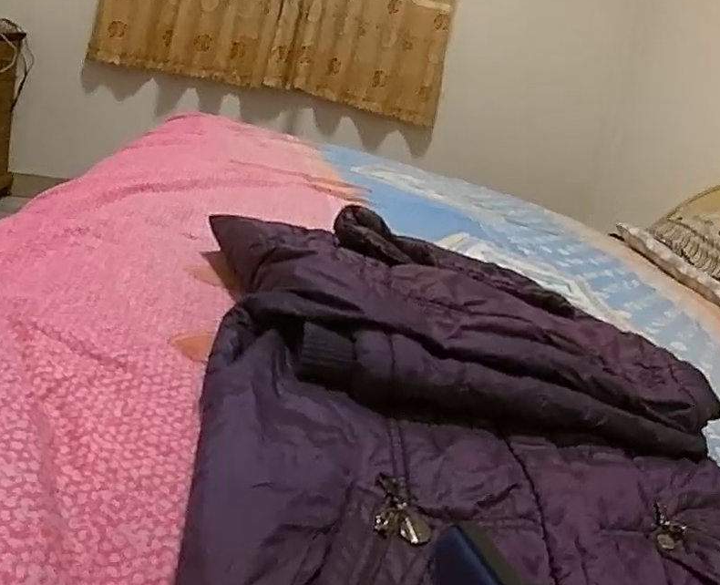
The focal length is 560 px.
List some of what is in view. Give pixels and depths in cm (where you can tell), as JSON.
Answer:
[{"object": "pink sheet", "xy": [34, 385], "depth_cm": 25.2}, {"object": "pillow", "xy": [704, 249]}, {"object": "wide bed", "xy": [535, 221]}]

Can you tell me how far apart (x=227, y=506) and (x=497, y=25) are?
8.195ft

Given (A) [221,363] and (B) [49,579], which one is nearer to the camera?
(B) [49,579]

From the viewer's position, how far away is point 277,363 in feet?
1.071

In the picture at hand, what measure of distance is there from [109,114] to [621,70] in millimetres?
2387

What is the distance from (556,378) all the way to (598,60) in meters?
2.503

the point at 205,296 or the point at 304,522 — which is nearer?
the point at 304,522

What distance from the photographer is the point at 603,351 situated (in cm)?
46.7

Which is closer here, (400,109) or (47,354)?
(47,354)

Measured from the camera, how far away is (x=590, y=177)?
256.3 centimetres

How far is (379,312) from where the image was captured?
0.364 meters

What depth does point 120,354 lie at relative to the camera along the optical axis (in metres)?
0.301

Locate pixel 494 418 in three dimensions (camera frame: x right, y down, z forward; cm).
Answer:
(8.9, 7.7, 35.0)

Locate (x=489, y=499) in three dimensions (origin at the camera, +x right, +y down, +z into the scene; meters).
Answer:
(0.075, 0.107, 0.284)

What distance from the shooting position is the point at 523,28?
226.8cm

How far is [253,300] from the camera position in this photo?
1.196 ft

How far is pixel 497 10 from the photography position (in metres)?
2.227

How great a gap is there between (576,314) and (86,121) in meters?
2.256
